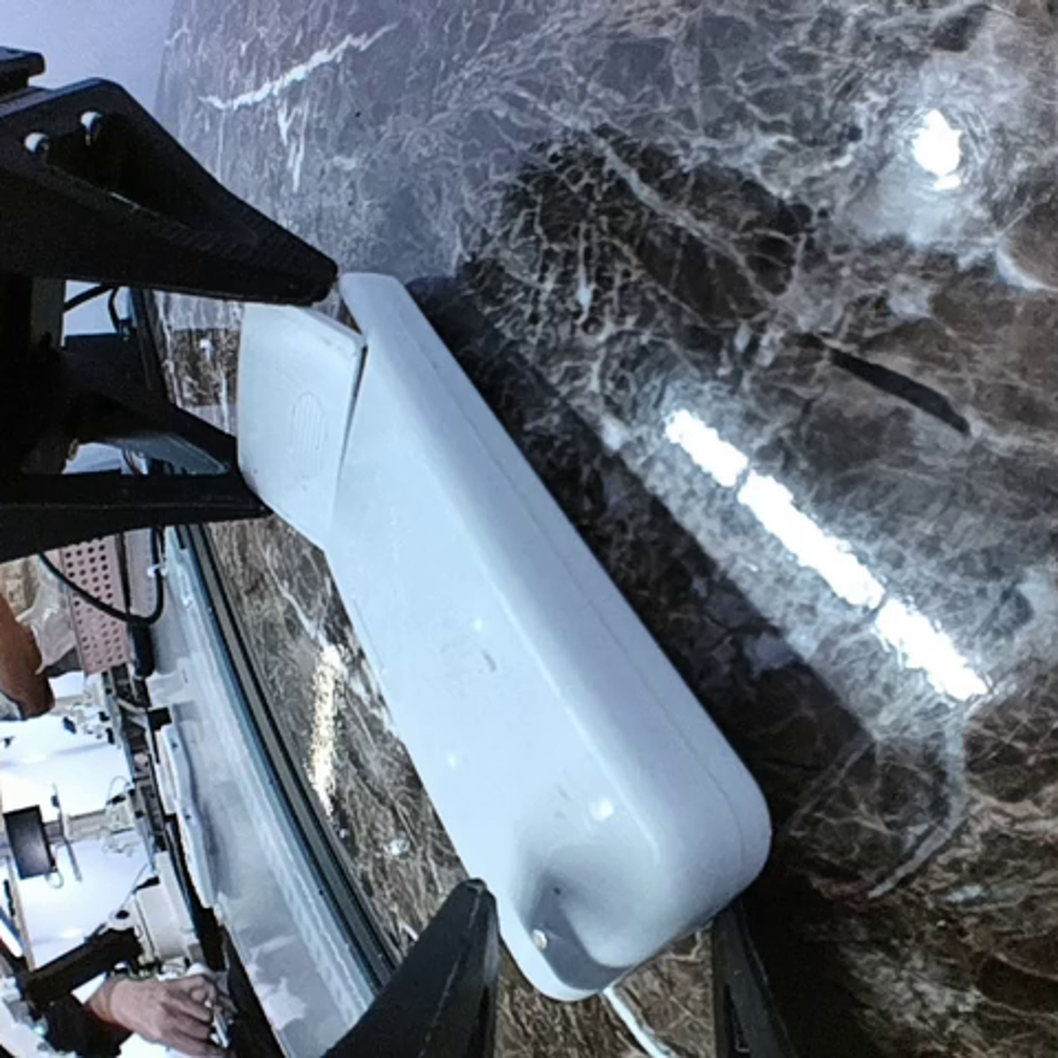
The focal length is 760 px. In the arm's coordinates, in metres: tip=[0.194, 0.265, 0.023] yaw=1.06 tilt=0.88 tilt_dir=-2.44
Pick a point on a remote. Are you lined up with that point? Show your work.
Remote: at (521, 706)
Where the gripper would land, going straight down: (609, 914)
Error right in the image ≈ -0.010 m
Error up in the image ≈ 0.030 m
Image right, in the arm's axes = (cos(yaw), sin(yaw)) = (cos(1.06), sin(1.06)) = (0.489, 0.872)
Image up, in the arm's axes = (-sin(yaw), cos(yaw)) = (-0.872, 0.489)
Move = error right × image right + error up × image up = -0.010 × (0.489, 0.872) + 0.030 × (-0.872, 0.489) = (-0.031, 0.006) m
Goal = tip + move = (0.194, 0.265) + (-0.031, 0.006) = (0.163, 0.271) m
Distance to move = √((-0.031)² + 0.006²) = 0.032 m
Lined up (within 0.02 m)? 0.032 ≥ 0.02, so no
